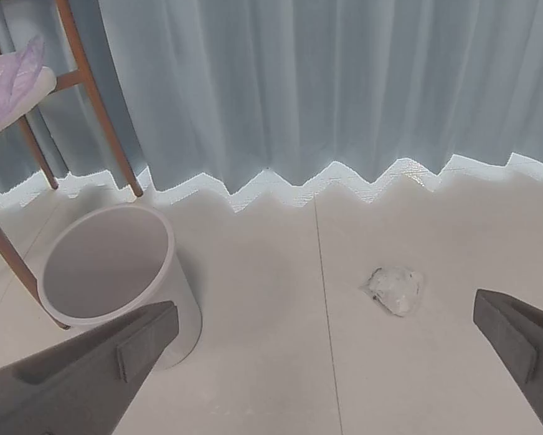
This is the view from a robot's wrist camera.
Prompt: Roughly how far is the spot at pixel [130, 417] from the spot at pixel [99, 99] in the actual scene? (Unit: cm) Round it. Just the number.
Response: 67

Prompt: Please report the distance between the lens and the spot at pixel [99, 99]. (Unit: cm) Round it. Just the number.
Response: 72

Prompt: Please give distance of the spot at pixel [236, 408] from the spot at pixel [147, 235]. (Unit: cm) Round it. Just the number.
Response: 33

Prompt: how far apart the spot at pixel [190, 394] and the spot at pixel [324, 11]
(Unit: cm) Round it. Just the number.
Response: 77

